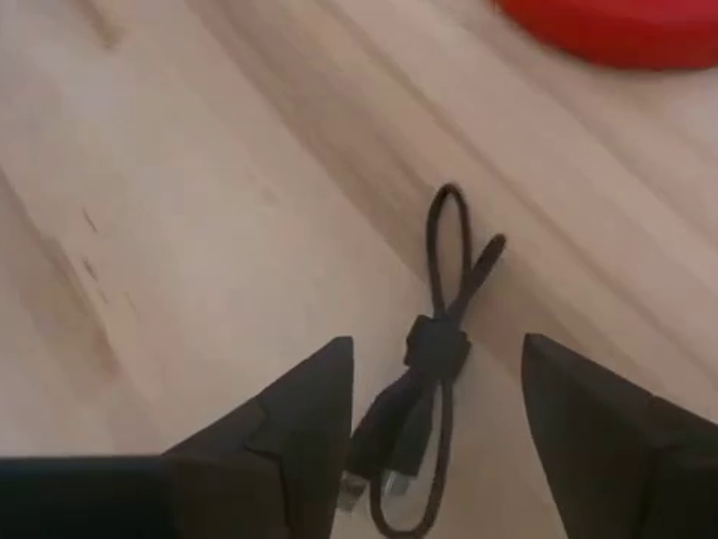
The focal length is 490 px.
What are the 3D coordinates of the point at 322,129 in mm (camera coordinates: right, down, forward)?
(-15, -60, 209)

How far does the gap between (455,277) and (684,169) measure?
9.6 centimetres

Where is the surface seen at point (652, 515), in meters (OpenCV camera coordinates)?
(0.038, 0.032, 0.059)

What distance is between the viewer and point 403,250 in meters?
0.19

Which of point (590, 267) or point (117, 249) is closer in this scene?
point (590, 267)

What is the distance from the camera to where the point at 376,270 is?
0.612 ft

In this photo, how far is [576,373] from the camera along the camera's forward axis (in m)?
0.08

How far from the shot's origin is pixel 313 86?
0.22 meters

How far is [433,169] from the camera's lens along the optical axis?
19.4 cm

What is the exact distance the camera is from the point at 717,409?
150 mm

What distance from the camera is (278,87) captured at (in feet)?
0.72

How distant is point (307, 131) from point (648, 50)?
0.14 m

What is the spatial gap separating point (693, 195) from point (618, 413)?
0.471 ft

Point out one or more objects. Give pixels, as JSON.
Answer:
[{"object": "bundled black USB cable", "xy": [430, 352]}]

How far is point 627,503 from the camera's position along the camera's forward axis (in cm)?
6.4

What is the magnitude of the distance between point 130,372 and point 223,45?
5.97 inches

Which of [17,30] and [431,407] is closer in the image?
[431,407]

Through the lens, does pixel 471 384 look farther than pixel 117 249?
No
